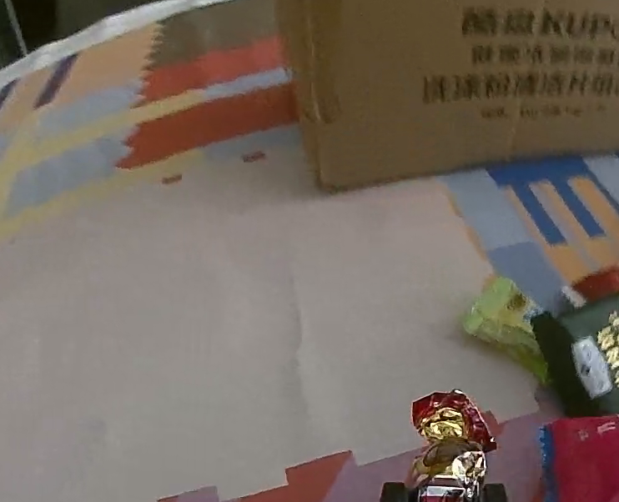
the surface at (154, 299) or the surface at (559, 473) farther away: The surface at (154, 299)
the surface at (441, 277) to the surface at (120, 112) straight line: 11.7 inches
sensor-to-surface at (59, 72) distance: 19.9 inches
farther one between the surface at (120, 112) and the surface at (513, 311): The surface at (120, 112)
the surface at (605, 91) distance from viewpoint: 9.1 inches
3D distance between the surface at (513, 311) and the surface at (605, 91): 5.6 inches
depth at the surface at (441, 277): 8.6 inches
